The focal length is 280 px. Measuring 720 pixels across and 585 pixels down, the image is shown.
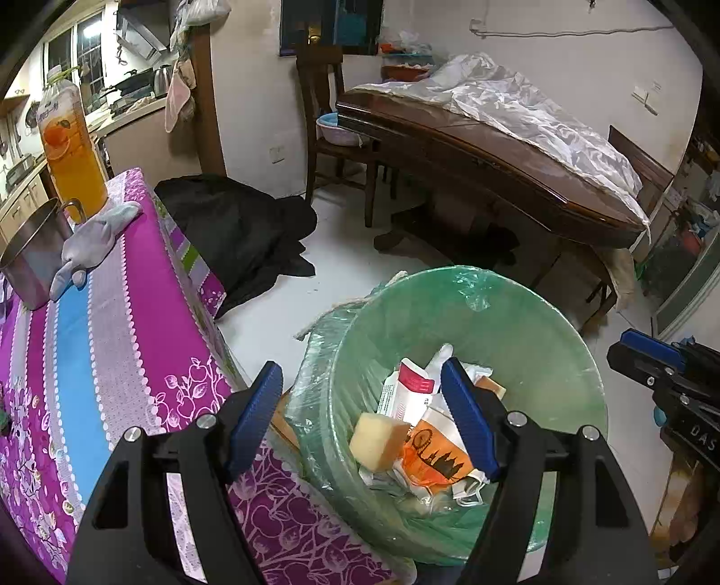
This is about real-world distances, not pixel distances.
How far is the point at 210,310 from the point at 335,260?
2.329ft

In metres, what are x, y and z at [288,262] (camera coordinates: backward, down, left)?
(-1.228, -0.160, 0.342)

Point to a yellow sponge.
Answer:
(376, 440)

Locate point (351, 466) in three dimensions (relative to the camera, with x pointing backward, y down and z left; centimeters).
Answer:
(-13.8, 9.8, 0.7)

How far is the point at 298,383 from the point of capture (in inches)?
7.66

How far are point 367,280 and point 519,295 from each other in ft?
3.29

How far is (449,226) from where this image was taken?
1157mm

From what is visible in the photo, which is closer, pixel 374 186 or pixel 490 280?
pixel 490 280

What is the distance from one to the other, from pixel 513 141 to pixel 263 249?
1028mm

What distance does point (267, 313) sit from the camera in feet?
3.59

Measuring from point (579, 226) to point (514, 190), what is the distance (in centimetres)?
14.7

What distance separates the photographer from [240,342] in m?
1.00

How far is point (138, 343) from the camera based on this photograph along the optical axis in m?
0.17

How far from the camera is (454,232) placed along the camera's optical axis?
114.1 centimetres

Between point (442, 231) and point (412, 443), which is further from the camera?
point (442, 231)

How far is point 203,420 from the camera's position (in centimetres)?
6.9

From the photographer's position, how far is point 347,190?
5.617ft

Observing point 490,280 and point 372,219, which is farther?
point 372,219
